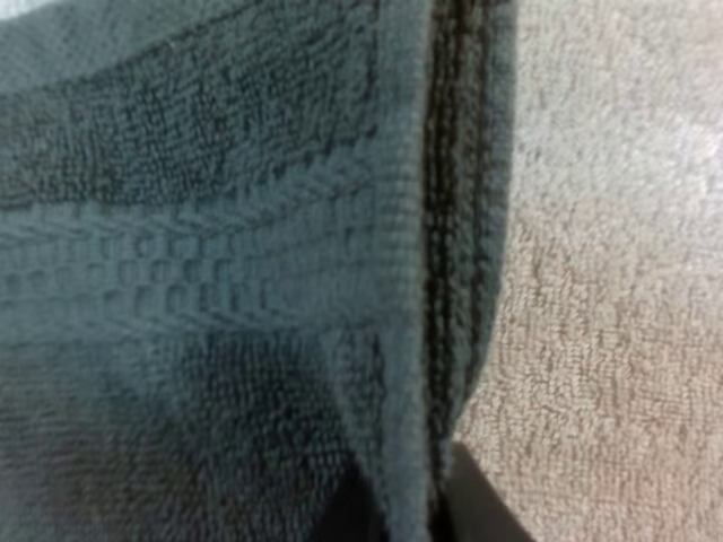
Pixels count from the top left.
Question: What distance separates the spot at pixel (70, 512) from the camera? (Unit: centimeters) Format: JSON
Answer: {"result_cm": 14.6}

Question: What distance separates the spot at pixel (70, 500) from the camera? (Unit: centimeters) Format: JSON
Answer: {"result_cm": 14.6}

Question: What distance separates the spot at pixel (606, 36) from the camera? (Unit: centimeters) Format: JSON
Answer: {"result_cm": 17.3}

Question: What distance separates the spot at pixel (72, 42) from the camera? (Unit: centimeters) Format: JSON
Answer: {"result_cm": 14.6}

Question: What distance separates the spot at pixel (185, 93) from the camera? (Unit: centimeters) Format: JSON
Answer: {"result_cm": 14.0}

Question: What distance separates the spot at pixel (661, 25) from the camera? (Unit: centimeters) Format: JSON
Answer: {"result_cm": 17.5}

